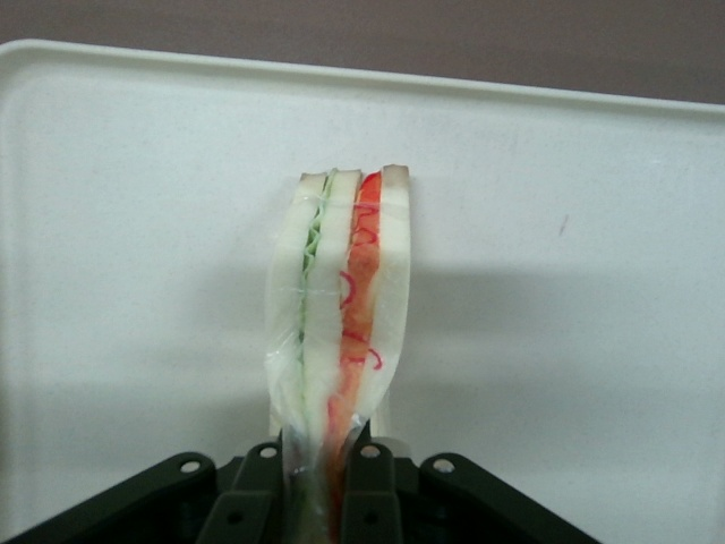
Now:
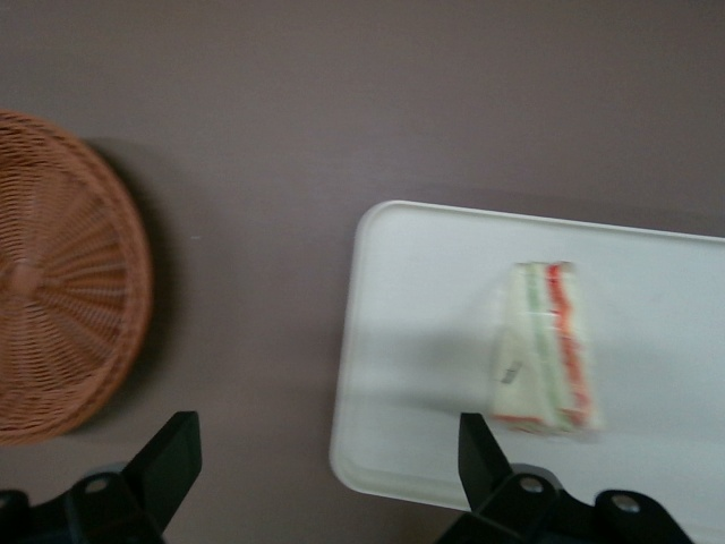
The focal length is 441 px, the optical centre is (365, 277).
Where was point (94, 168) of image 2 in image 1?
out of view
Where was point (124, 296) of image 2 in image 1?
out of view
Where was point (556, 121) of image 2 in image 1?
out of view
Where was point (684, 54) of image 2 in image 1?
out of view
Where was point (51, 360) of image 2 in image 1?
out of view
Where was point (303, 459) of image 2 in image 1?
out of view
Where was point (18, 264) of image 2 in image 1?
out of view
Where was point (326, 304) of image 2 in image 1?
out of view
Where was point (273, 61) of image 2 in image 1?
out of view
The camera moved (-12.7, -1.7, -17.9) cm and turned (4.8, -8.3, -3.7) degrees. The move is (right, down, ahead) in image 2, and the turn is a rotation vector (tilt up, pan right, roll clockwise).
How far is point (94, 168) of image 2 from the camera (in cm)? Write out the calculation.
In image 1: out of view, so can't triangulate
Estimated depth: about 36.4 cm
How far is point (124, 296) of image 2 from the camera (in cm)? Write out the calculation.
In image 1: out of view, so can't triangulate
Estimated depth: about 40.7 cm
